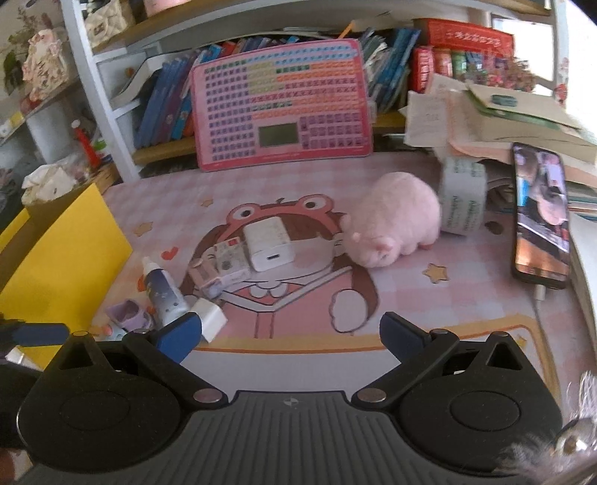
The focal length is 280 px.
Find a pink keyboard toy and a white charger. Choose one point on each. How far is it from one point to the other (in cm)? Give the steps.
Pink keyboard toy: at (295, 102), depth ≈ 43.1 cm
White charger: at (270, 248), depth ≈ 27.8 cm
Offset in the image plane ≈ 25.2 cm
Depth offset = 43.1 - 27.8 = 15.3 cm
Total distance = √(offset in the image plane² + depth offset²) = √(25.2² + 15.3²) = 29.5 cm
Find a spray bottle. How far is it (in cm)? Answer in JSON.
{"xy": [168, 302], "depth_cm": 23.6}
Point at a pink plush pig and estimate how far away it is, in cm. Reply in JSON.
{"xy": [396, 218], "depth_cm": 22.9}
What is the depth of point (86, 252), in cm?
27.3
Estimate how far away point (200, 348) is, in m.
0.234
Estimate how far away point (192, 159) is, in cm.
57.8
